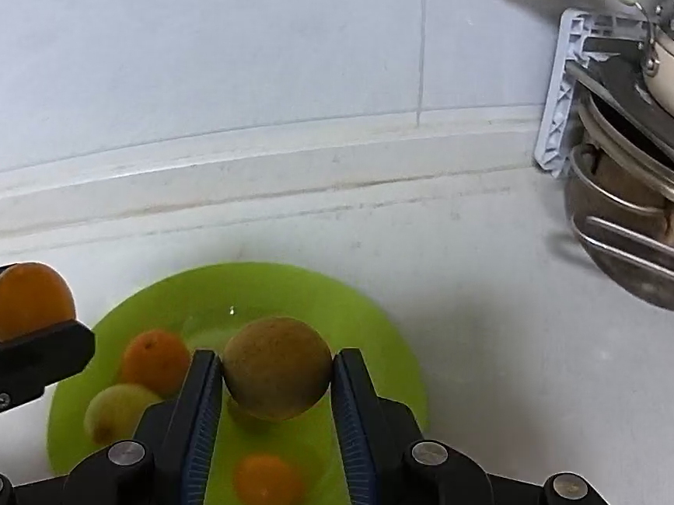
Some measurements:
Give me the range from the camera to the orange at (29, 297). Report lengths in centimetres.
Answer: 13.5 cm, roughly.
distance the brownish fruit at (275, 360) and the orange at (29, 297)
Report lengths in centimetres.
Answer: ~8.1 cm
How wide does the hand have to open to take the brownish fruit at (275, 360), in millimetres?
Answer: Approximately 27 mm.
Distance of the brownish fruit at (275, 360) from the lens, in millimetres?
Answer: 111 mm or so.
